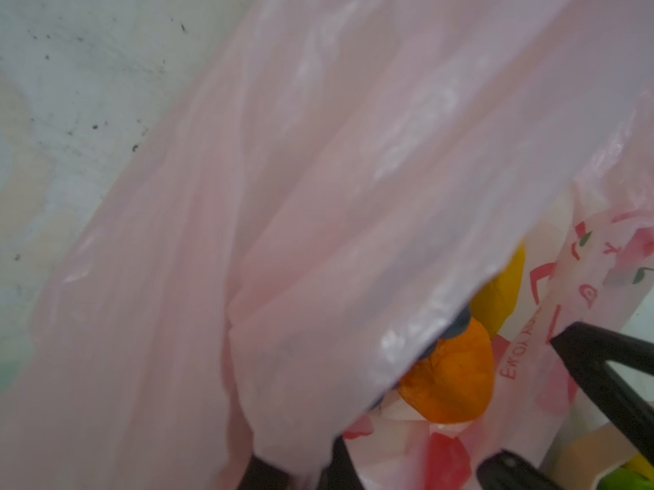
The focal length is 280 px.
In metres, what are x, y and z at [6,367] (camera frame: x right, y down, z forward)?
(-0.105, 0.038, 0.085)

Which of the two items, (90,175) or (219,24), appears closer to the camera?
(90,175)

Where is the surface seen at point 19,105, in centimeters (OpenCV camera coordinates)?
(-10.7, -4.6, 8.9)

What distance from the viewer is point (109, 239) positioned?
3.95 inches

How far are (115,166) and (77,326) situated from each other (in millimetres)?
57

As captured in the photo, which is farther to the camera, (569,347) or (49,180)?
(569,347)

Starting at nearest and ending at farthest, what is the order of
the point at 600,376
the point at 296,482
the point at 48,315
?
the point at 296,482 < the point at 48,315 < the point at 600,376

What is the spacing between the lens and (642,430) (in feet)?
0.39

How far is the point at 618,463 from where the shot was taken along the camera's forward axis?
185 mm

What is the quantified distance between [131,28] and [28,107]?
0.05 m

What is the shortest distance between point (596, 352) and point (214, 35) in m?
0.20

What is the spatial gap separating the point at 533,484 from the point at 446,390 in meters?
0.05

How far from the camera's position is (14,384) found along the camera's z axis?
0.09 meters

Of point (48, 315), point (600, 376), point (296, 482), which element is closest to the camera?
point (296, 482)

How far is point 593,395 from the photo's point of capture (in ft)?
0.41

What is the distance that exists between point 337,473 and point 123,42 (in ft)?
0.51

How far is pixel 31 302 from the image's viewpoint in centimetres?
8.9

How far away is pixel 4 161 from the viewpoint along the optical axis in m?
0.09

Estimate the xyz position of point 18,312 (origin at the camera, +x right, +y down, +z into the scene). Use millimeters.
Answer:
(-104, 21, 87)

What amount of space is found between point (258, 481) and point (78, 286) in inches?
3.49

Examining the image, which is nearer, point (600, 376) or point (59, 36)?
point (59, 36)

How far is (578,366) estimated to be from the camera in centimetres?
12.6

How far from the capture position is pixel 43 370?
0.294 feet
